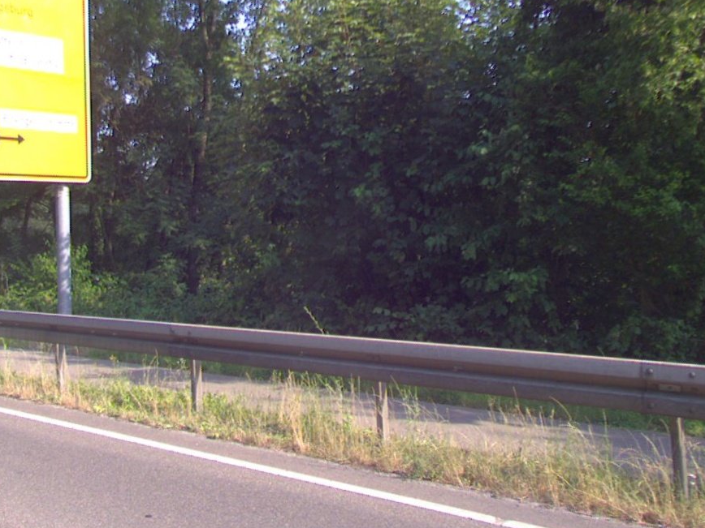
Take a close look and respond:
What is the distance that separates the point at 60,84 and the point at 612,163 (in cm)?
812

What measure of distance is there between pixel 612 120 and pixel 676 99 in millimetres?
767

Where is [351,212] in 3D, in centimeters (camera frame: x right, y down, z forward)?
(-4, -66, 1099)

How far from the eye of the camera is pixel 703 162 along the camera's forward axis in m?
8.09

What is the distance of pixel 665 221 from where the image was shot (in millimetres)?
8951

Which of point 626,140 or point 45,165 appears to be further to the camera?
point 45,165

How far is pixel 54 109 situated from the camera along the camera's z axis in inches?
478

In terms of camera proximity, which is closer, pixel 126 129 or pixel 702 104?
pixel 702 104

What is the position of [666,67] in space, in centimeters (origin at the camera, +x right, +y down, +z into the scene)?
(283, -177, 800)

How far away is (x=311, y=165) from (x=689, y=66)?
14.1 ft

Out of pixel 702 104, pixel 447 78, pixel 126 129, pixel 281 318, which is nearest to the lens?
pixel 702 104

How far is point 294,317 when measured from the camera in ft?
36.4

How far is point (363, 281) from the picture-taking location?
11174 millimetres

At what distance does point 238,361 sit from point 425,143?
13.5 ft

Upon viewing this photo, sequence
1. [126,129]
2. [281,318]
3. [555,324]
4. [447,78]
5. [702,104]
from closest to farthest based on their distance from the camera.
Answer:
[702,104] → [555,324] → [447,78] → [281,318] → [126,129]

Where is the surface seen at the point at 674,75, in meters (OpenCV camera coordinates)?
(2.94, -1.71, 8.10)

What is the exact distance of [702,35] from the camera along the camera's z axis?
764 cm

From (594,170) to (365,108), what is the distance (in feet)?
8.76

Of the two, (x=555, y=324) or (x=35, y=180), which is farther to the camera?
(x=35, y=180)

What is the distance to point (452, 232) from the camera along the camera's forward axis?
10725 millimetres

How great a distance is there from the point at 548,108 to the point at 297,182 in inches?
159

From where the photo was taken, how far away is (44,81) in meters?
12.0

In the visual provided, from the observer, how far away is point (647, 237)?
9.11m
